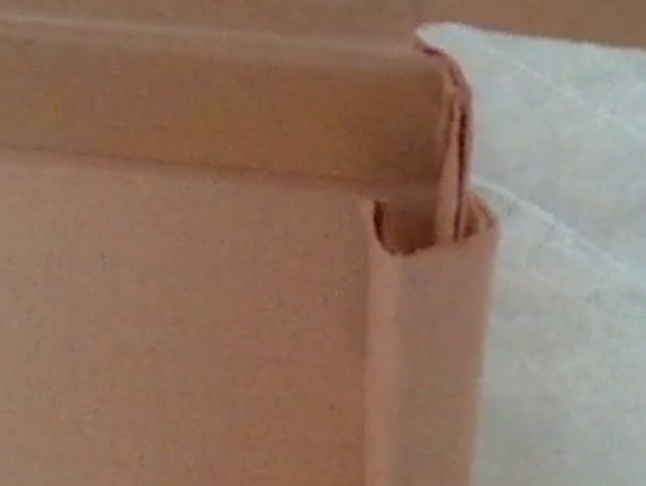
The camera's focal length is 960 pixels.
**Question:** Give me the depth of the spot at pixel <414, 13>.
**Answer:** 3.7 inches

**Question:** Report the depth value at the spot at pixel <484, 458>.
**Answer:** 4.4 inches

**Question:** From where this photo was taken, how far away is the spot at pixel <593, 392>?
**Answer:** 4.4 inches

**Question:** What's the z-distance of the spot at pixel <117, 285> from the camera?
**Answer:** 3.8 inches

